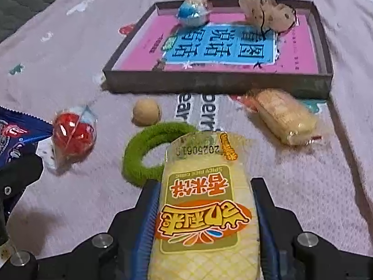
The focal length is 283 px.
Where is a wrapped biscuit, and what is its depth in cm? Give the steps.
Pixel: (285, 117)
Edge pixels: (269, 130), (298, 100)
Span in the image = sqrt((298 - 269)^2 + (130 - 100)^2) = 42 px
Real span ≈ 4.2 cm
Depth = focal length * real span / span in the image = 283 * 4.2 / 42 = 28.3 cm
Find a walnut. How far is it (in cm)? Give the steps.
Pixel: (147, 112)
Edge pixels: (132, 112), (160, 112)
Span in the image = 160 - 132 = 28 px
Real span ≈ 3.4 cm
Depth = focal length * real span / span in the image = 283 * 3.4 / 28 = 34.4 cm
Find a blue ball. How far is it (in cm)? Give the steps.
Pixel: (193, 11)
Edge pixels: (177, 14), (209, 14)
Span in the image = 209 - 177 = 32 px
Real span ≈ 5.4 cm
Depth = focal length * real span / span in the image = 283 * 5.4 / 32 = 47.8 cm
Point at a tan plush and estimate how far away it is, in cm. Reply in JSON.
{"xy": [269, 14], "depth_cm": 40.2}
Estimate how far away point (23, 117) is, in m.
0.17
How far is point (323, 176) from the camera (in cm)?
23.3
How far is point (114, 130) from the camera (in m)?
0.32
